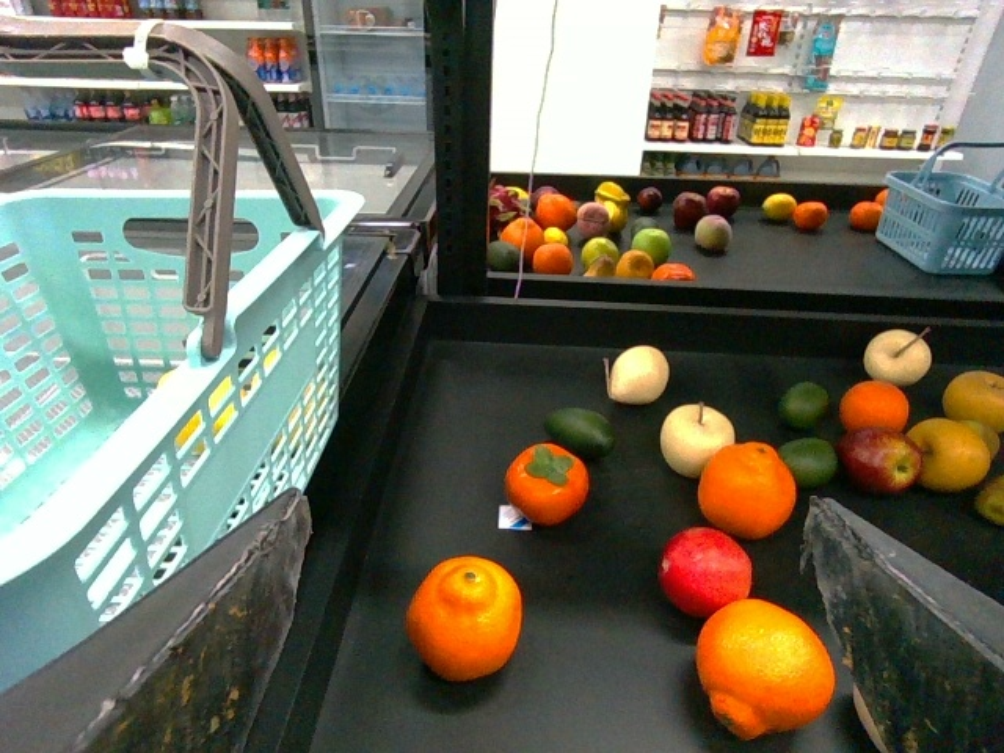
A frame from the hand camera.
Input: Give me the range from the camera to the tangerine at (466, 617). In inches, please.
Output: 18.3
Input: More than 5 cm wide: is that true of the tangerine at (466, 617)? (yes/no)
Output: Yes
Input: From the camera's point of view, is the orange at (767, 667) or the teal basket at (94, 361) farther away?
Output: teal basket
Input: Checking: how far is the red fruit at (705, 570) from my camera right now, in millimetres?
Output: 523
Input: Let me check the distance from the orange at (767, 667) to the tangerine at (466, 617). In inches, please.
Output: 8.5
